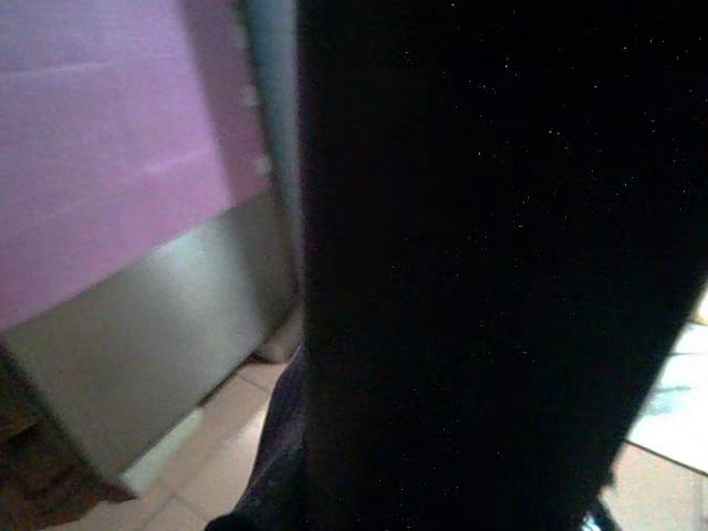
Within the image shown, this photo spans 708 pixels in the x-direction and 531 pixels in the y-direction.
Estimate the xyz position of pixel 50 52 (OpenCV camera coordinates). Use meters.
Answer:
(-0.376, -0.257, 0.545)

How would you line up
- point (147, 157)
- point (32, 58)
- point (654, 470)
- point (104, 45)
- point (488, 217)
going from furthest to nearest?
point (654, 470), point (147, 157), point (104, 45), point (32, 58), point (488, 217)

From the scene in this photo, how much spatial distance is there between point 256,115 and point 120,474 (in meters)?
0.723

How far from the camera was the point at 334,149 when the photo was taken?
0.056 metres

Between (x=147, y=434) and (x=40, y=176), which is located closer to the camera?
(x=40, y=176)

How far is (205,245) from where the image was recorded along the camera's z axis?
834 mm

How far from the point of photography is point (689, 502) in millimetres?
752

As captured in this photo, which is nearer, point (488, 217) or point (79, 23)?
point (488, 217)

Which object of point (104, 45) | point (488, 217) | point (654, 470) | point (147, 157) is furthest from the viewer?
point (654, 470)

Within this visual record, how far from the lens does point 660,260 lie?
0.173ft

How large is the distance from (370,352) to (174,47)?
77.2cm

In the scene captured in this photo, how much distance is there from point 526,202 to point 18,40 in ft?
2.196

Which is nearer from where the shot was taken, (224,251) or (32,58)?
(32,58)

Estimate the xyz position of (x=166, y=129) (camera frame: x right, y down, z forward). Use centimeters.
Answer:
(-30.3, -21.0, 70.8)

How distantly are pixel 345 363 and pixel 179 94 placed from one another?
0.767 meters

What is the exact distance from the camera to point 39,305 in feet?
1.983

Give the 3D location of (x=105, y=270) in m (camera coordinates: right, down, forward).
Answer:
(-0.381, 0.013, 0.674)

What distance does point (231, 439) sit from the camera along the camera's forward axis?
2.917 ft

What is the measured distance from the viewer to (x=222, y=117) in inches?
31.73

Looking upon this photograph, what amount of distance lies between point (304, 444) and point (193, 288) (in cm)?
81.4

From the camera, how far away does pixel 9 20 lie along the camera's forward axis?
0.507 metres

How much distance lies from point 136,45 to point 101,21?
0.054 meters

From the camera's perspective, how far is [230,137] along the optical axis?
0.831m
